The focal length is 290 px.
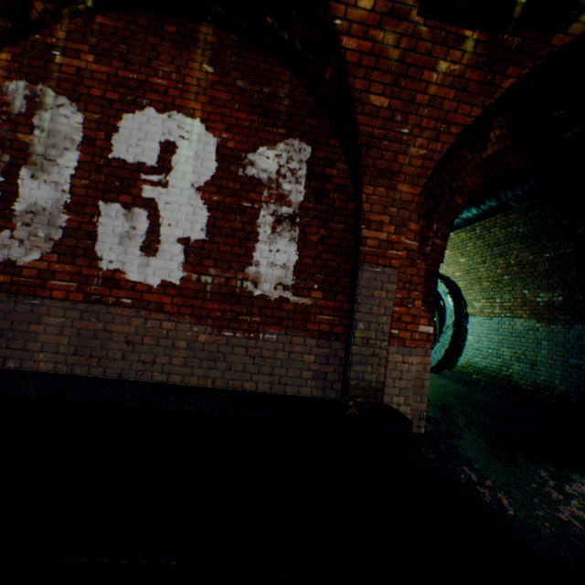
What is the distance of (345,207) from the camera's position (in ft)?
11.4

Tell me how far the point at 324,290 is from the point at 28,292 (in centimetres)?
308

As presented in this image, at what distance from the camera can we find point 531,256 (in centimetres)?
636

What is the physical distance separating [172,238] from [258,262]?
967 millimetres

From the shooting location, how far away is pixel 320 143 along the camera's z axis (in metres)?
3.48

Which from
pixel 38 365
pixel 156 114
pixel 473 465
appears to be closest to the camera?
pixel 38 365

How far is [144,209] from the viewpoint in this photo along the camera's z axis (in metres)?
3.17

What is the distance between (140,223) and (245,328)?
1603 mm

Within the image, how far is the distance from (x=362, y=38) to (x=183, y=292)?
298 cm

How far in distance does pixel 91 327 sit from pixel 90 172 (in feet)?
5.41

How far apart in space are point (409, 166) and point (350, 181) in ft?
2.18

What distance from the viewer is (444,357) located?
8.88 metres

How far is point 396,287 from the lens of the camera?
3.41m

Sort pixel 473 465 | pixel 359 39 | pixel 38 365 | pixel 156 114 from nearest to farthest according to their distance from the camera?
1. pixel 359 39
2. pixel 38 365
3. pixel 156 114
4. pixel 473 465

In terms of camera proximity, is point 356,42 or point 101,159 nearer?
point 356,42

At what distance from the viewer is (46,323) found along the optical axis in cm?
298

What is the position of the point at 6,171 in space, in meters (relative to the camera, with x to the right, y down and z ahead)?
(-2.93, -1.24, 3.00)

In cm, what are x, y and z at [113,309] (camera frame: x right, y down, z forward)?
(-188, 18, 307)

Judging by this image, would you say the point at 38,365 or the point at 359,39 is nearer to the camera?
the point at 359,39

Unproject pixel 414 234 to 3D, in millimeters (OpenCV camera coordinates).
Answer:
(1436, -683, 3441)

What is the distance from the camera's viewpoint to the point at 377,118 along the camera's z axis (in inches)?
118

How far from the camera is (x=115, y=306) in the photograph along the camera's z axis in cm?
308

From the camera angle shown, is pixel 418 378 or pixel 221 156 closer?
pixel 221 156
